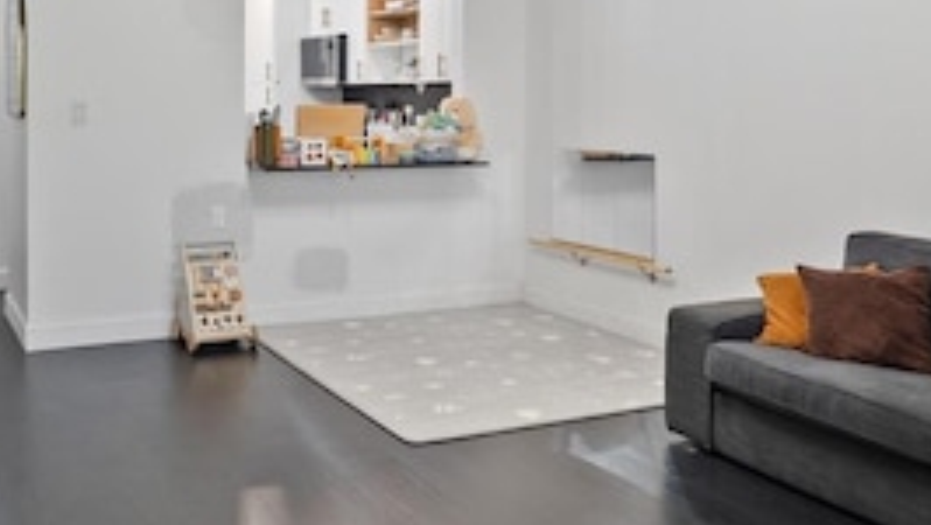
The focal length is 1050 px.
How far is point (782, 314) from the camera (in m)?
3.93
